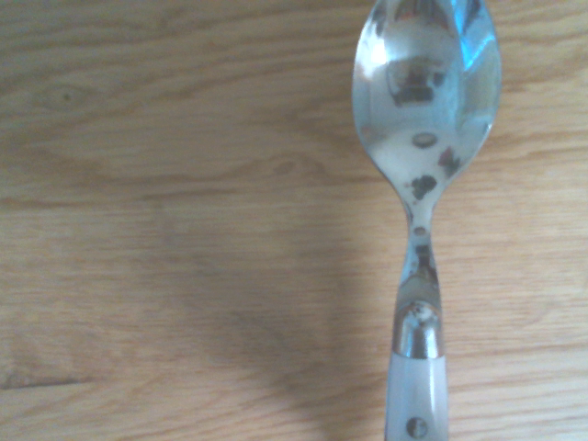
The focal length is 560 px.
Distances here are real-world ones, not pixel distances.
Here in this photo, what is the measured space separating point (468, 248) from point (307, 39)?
7.8 centimetres

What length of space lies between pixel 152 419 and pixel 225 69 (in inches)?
4.23

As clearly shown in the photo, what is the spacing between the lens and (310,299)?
0.555 ft

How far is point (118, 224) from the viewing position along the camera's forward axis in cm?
16.6

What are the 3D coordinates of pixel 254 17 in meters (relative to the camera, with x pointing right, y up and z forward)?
(-0.012, 0.057, 0.162)

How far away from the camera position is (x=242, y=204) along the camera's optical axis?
0.545 ft

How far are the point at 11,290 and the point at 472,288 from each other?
138 millimetres

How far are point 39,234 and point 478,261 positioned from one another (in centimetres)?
13.1

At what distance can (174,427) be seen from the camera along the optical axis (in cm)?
17.1

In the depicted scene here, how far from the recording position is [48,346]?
168mm

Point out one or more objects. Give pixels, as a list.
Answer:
- shiny bowl [426, 110]

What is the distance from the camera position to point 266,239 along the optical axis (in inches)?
6.59

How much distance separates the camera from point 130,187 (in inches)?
6.49

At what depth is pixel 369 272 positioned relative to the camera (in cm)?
16.9

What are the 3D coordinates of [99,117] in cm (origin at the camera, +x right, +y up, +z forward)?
(-5.7, 2.9, 16.3)
